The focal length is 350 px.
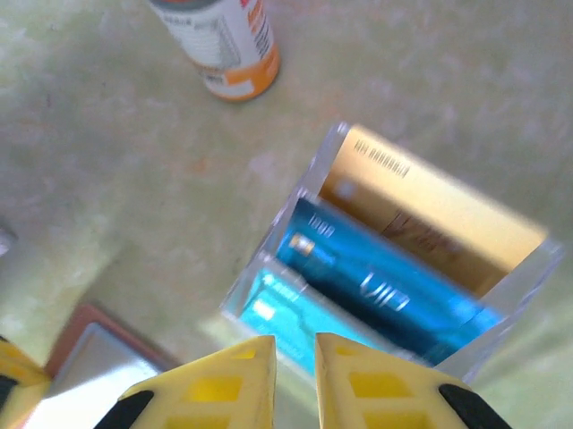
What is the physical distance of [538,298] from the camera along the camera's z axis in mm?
185

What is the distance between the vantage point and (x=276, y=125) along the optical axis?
0.225 metres

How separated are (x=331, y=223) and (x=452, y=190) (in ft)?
0.164

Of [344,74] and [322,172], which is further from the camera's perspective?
[344,74]

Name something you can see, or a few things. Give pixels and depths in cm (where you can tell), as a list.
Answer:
- small orange-capped bottle (229,45): 17.3 cm
- clear stand (528,268)
- card holder (95,353): 20.9 cm
- desk (108,197): 23.3 cm

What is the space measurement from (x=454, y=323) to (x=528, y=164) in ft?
0.377

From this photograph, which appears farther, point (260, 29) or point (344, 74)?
point (344, 74)

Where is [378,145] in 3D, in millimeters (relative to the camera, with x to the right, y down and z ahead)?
(37, -29, 144)

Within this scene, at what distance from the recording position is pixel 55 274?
8.97 inches

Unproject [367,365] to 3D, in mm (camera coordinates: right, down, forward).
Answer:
(16, 31, 72)

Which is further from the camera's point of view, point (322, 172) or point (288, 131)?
point (288, 131)

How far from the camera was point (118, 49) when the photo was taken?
25.3 centimetres

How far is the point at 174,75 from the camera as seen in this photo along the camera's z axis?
0.796 feet

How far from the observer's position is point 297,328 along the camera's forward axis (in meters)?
0.170

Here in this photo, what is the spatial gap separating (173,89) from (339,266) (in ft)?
0.562

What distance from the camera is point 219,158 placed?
226mm

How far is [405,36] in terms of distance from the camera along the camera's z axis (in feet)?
0.733

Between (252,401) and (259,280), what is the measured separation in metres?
0.107
